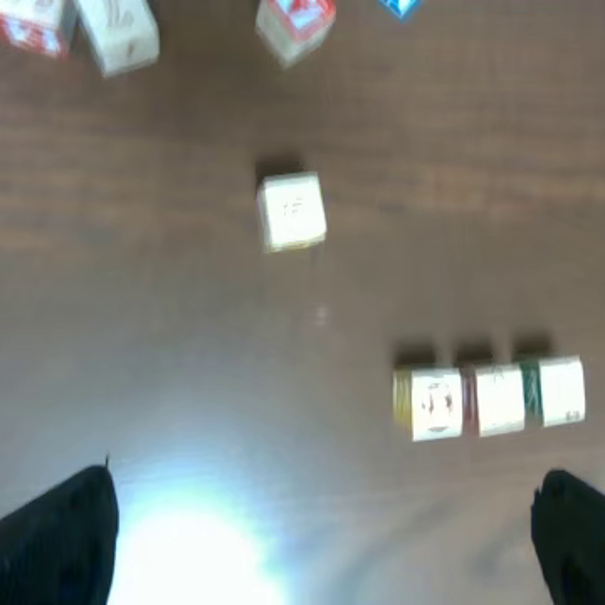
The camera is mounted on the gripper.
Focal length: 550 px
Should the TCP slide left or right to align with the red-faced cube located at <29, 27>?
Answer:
left
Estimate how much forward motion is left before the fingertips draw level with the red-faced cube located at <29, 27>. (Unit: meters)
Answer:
0.218
